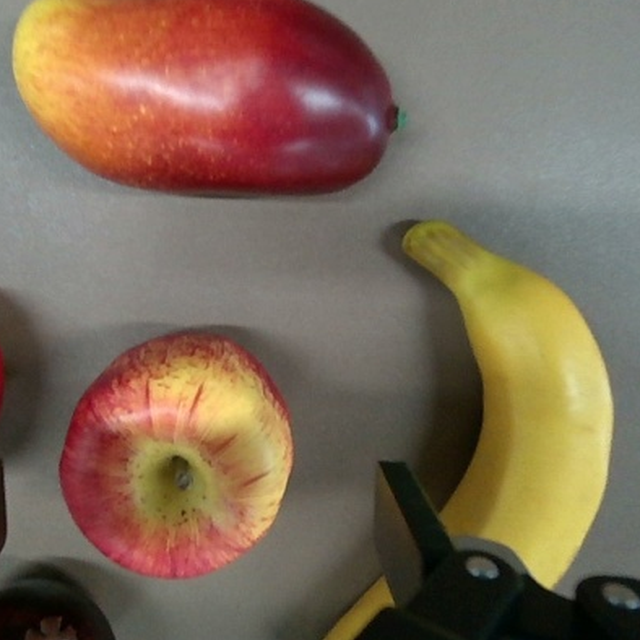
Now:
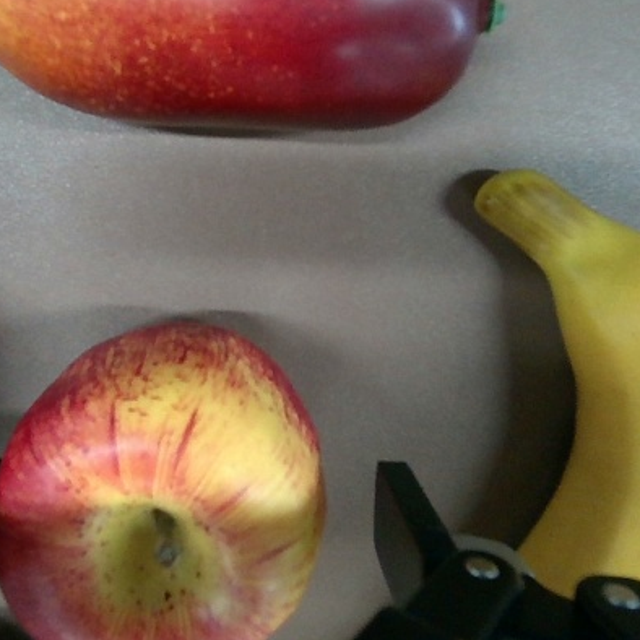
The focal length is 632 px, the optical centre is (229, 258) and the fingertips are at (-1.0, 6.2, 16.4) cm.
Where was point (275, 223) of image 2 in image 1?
[258, 260]
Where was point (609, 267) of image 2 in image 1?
[495, 289]
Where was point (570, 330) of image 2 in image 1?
[473, 335]
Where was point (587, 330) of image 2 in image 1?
[483, 334]
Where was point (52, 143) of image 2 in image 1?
[95, 203]
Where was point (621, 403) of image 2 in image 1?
[505, 385]
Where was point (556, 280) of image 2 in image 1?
[461, 299]
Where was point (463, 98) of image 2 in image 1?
[392, 169]
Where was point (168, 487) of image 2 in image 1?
[184, 435]
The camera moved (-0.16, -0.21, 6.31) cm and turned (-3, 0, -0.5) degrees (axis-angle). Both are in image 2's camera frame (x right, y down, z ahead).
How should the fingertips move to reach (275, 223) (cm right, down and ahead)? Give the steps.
Match in image 1: (258, 260)
Lens distortion: small
Without the rotation = (258, 260) rotated by (3, 0, 0.5) degrees = (258, 227)
Shift in x = 258 - 275 = -17 px
Pixels from centre = 258 - 229 = 29 px
Depth = (focal length * move right - pixels from centre * move ahead) / shift = (632 * (-0.16) - 29 * 6.31) / (-17) = (-101.12 - 182.99) / (-17) = -284.11 / (-17) = 16.7 cm
Right of the camera = (x - centre x) * depth / focal length = (275 - 229) * 16.7 / 632 = 1.2 cm
Down from the camera = (y - centre y) * depth / focal length = (223 - 258) * 16.7 / 632 = -0.9 cm
Offset = (right, down, depth) - fingertips = (1.2, -0.9, 16.7) - (-1.0, 6.2, 16.4) = (2.2, -7.1, 0.3) cm
If I closed now, would that point be between the fingertips? no
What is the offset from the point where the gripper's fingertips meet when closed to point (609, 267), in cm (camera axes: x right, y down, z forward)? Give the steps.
Match in image 1: (495, 289)
Lens distortion: small
Without the rotation = (495, 289) rotated by (3, 0, 0.5) degrees = (495, 258)
Shift in x = 495 - 609 = -114 px
Pixels from centre = 495 - 229 = 266 px
Depth = (focal length * move right - pixels from centre * move ahead) / shift = (632 * (-0.16) - 266 * 6.31) / (-114) = (-101.12 - 1678.46) / (-114) = -1779.58 / (-114) = 15.6 cm
Right of the camera = (x - centre x) * depth / focal length = (609 - 229) * 15.6 / 632 = 9.4 cm
Down from the camera = (y - centre y) * depth / focal length = (267 - 258) * 15.6 / 632 = 0.2 cm
Offset = (right, down, depth) - fingertips = (9.4, 0.2, 15.6) - (-1.0, 6.2, 16.4) = (10.4, -6.0, -0.8) cm
If I closed now, would that point be between the fingertips? no
